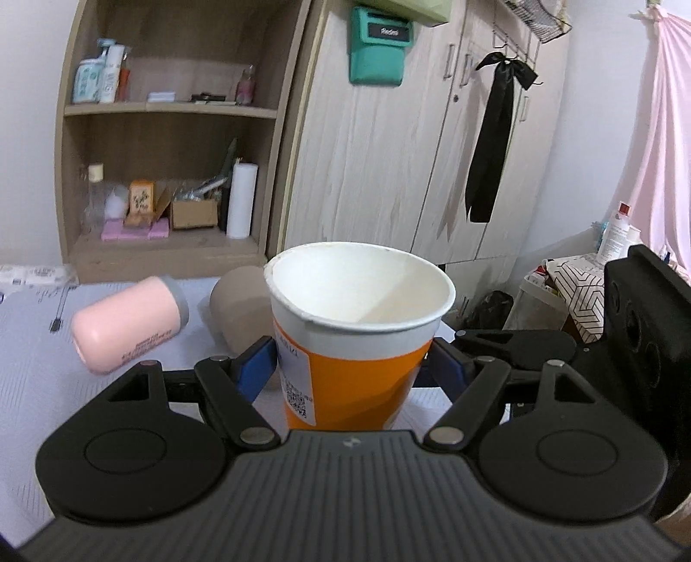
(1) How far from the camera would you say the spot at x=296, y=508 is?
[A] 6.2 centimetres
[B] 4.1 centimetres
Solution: [B] 4.1 centimetres
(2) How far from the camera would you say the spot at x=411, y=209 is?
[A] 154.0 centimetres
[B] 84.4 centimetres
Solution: [B] 84.4 centimetres
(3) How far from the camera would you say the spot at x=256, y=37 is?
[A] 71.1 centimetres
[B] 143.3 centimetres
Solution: [A] 71.1 centimetres
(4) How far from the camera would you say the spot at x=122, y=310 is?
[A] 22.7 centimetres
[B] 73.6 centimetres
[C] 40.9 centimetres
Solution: [A] 22.7 centimetres
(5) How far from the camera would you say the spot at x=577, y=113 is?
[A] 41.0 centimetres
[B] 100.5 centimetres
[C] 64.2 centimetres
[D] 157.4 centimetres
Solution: [B] 100.5 centimetres
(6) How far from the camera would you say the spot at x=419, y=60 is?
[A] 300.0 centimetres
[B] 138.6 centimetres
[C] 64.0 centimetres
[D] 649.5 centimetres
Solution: [C] 64.0 centimetres
